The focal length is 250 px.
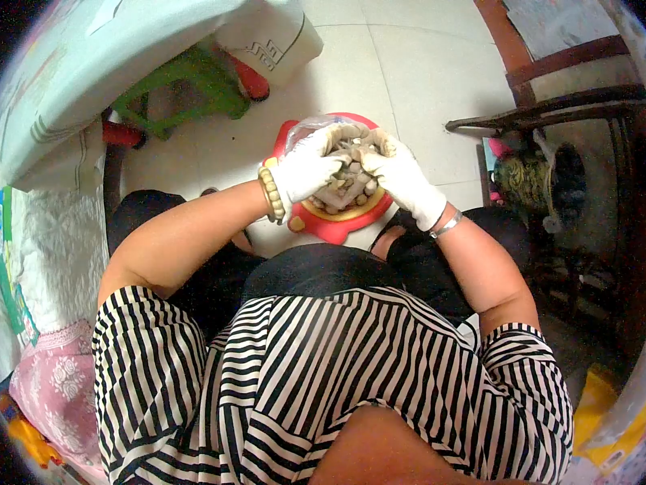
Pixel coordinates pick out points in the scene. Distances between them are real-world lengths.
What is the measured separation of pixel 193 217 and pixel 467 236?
1.095ft

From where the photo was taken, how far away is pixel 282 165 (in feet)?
0.946

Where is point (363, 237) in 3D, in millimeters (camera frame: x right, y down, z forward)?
(114, -14, 691)

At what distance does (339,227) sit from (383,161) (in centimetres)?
35.2

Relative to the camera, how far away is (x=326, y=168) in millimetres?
298

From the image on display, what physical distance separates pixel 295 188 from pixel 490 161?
71.9 cm

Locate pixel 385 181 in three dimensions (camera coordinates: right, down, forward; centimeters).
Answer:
(8.2, -8.1, 31.3)

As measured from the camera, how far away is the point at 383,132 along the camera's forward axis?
1.041ft

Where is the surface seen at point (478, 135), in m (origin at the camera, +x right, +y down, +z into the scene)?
(0.524, -0.375, 0.668)

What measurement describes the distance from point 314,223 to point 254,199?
0.382 m

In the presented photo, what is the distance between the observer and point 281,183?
11.15 inches

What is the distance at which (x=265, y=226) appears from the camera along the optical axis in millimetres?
687

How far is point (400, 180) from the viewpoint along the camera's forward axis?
309 millimetres

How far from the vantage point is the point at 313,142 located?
0.951ft

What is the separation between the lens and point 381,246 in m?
0.658

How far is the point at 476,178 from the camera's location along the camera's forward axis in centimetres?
72.9
